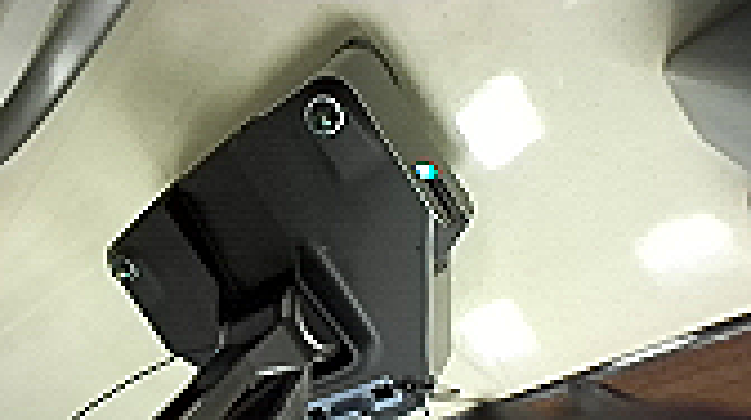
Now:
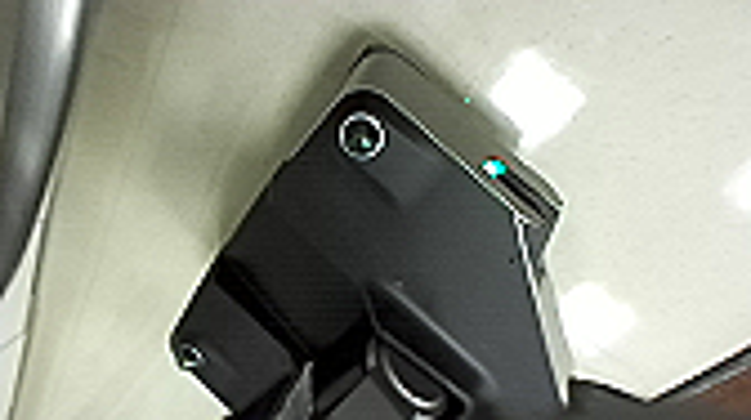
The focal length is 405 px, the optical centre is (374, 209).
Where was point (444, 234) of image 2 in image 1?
[371, 214]
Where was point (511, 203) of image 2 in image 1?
[429, 202]
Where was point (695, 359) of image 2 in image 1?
[554, 370]
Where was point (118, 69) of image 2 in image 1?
out of view
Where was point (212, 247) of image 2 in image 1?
[168, 176]
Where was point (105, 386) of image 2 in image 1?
[24, 284]
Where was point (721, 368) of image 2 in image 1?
[572, 381]
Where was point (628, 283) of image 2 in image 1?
[518, 296]
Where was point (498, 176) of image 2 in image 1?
[426, 178]
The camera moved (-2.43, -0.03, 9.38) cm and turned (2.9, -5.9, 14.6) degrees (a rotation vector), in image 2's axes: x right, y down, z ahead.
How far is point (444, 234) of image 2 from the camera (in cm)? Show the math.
Same point in image 1: (371, 214)
Lens distortion: small
With the camera's turn undone = (371, 214) rotated by (-2.9, 5.9, -14.6) degrees = (416, 230)
Parallax in x = 416 - 444 = -28 px
Pixels from centre = 416 - 374 = 42 px
Depth = (focal length * move right - pixels from centre * move ahead) / parallax = (405 * (-2.43) - 42 * 9.38) / (-28) = (-984.15 - 393.96) / (-28) = -1378.11 / (-28) = 49.2 cm
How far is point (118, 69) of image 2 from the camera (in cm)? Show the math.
Same point in image 1: out of view, so can't triangulate
Depth by eye ~ 83.2 cm
